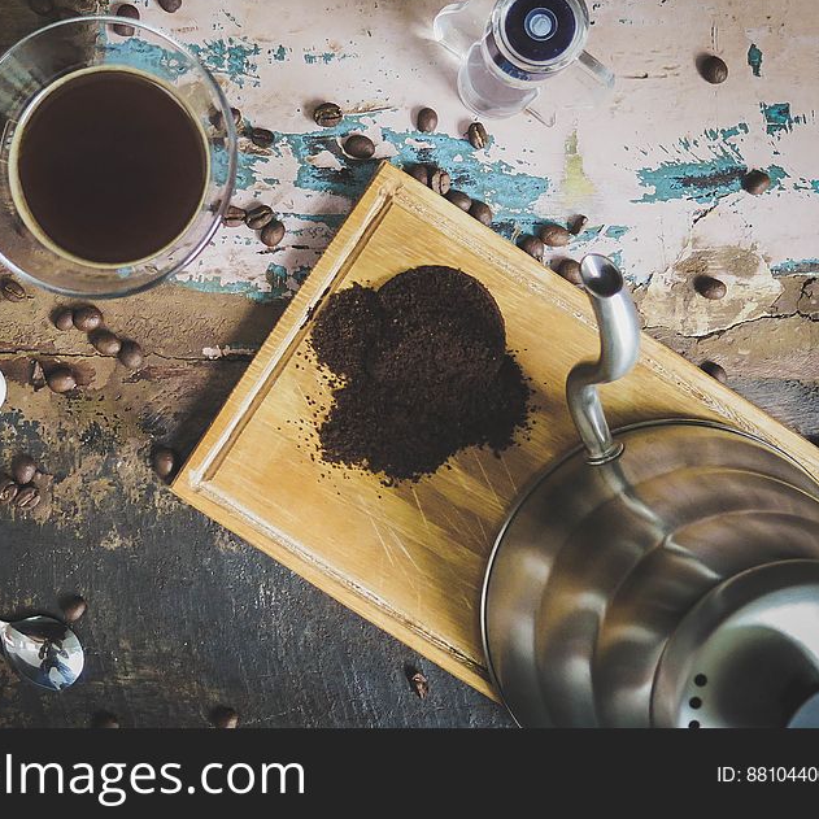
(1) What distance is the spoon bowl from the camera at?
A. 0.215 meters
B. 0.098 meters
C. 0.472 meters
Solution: C
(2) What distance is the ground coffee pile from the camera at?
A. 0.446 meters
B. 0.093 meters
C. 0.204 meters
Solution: A
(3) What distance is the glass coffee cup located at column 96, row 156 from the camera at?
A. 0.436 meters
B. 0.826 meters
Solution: A
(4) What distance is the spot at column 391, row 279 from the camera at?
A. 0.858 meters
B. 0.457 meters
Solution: B
